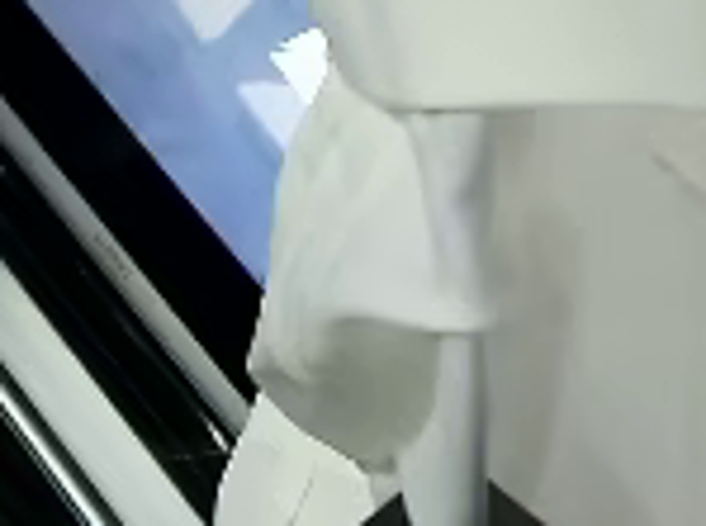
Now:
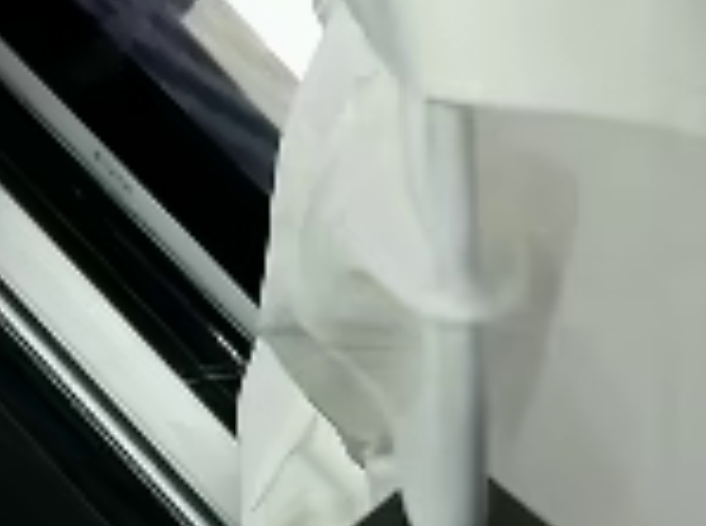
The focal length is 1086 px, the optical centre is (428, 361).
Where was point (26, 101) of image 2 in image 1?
[35, 179]
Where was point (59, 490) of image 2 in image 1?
out of view
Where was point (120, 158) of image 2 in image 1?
[121, 242]
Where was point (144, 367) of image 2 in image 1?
[125, 451]
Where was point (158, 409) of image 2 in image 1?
[135, 495]
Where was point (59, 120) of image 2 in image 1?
[65, 200]
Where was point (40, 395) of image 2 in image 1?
[18, 471]
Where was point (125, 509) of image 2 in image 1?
out of view
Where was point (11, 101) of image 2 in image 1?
[21, 178]
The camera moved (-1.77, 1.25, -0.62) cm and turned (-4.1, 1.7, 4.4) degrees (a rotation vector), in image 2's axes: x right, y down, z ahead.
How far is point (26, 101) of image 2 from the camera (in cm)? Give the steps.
Same point in image 1: (35, 179)
Lens distortion: small
Corrected for the turn = (35, 179) rotated by (4.1, -1.7, -4.4) degrees = (-24, 128)
Disparity in x = -24 - 26 = -50 px
Pixels from centre = -24 - 428 = -452 px
Depth = (focal length · move right - pixels from centre · move ahead) / disparity = (1086 · (-1.77) - (-452) · (-0.62)) / (-50) = (-1922.22 - 280.24) / (-50) = -2202.46 / (-50) = 44.0 cm
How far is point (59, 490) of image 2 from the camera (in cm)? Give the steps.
Same point in image 1: out of view, so can't triangulate
Depth ≈ 43.4 cm
